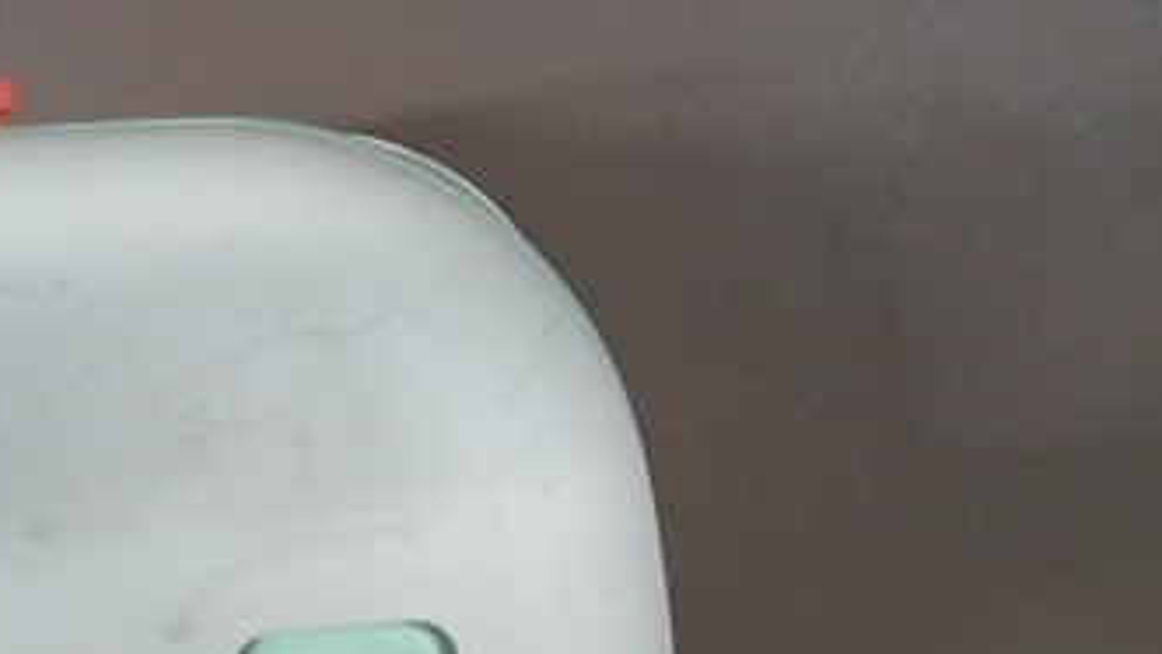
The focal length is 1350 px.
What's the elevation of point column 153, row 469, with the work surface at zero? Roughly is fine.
18 centimeters

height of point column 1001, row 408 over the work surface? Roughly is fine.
0 centimeters

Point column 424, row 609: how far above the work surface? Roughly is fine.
18 centimeters

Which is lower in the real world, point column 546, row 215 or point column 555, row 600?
point column 546, row 215

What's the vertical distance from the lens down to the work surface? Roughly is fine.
33 centimeters

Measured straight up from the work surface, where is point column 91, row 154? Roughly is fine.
17 centimeters

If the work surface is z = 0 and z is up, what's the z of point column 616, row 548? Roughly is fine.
17 centimeters

